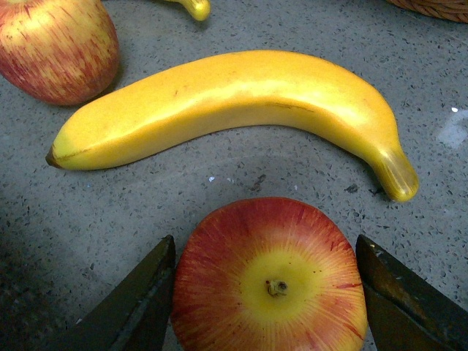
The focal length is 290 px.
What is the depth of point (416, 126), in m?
0.176
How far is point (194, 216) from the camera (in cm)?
15.9
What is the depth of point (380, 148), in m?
0.146
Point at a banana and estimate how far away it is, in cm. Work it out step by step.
Position in the image: (191, 100)
Opposite edges: (92, 102), (397, 131)
Apparent span = sqrt((397 - 92)^2 + (131 - 102)^2) = 306 px
True span ≈ 15.9 cm
Depth = focal length * true span / apparent span = 290 * 15.9 / 306 = 15.1 cm
